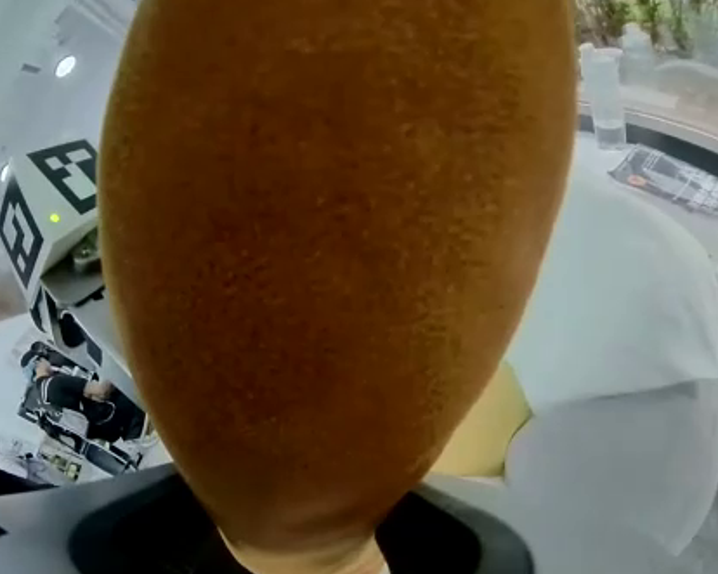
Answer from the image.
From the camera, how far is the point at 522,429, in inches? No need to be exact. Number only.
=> 17
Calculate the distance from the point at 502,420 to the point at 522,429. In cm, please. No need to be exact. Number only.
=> 4
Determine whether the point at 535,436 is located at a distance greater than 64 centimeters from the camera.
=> no
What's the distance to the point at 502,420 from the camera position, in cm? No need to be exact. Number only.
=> 46
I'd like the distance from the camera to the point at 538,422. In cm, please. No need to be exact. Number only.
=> 43
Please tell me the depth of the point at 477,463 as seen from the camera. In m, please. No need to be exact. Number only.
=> 0.42
